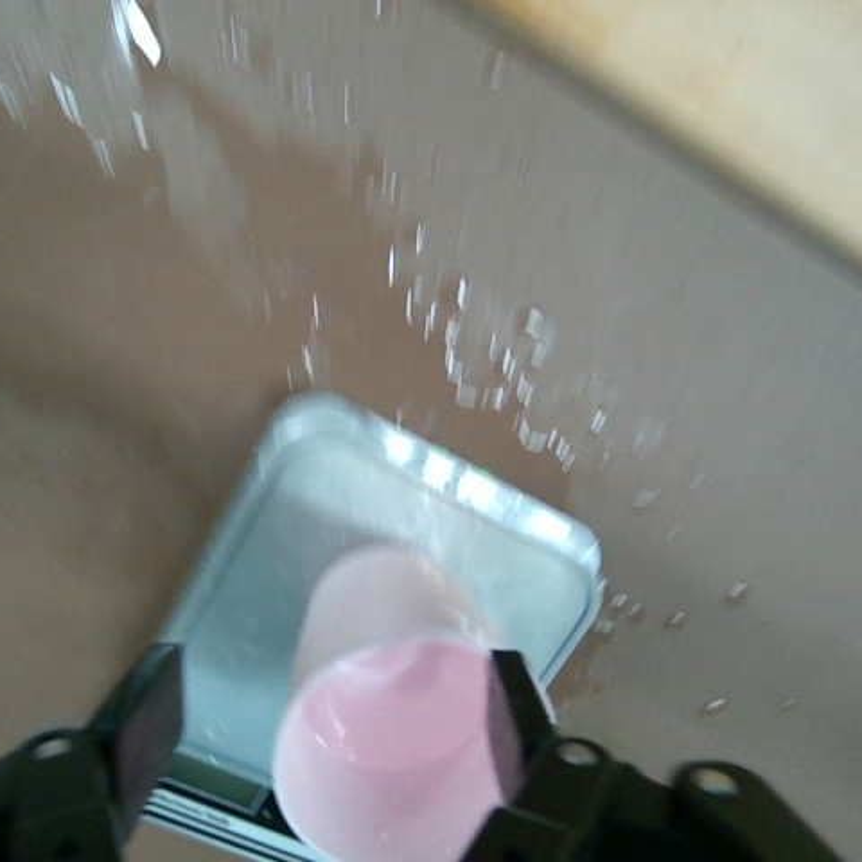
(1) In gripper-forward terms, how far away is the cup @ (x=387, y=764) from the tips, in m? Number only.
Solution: 0.048
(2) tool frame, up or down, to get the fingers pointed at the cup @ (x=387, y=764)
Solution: down
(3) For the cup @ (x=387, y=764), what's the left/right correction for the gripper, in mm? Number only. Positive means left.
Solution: -13
